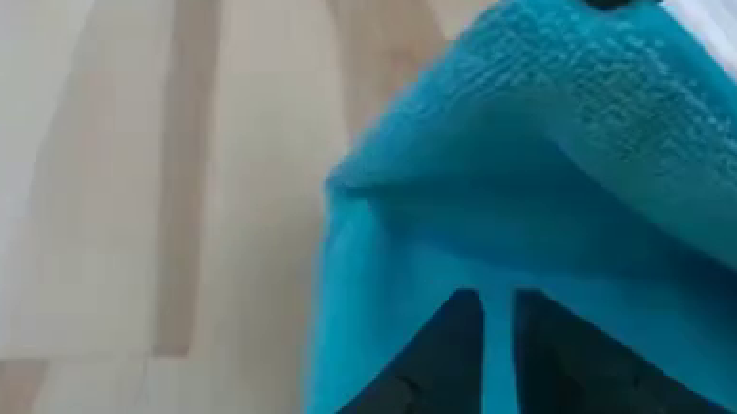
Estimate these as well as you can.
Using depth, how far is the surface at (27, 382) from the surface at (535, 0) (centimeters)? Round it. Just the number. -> 13
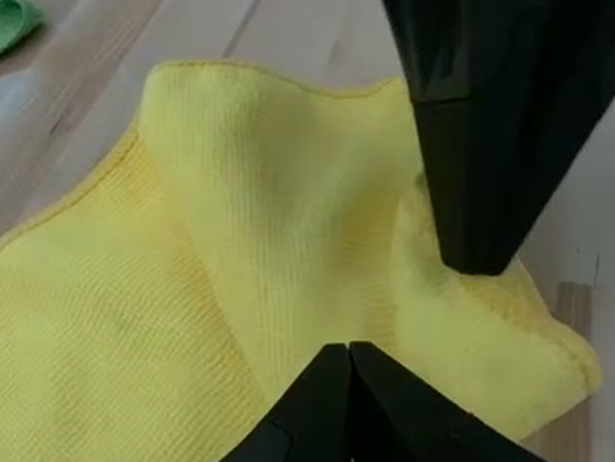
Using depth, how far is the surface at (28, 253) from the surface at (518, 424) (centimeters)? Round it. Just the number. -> 15
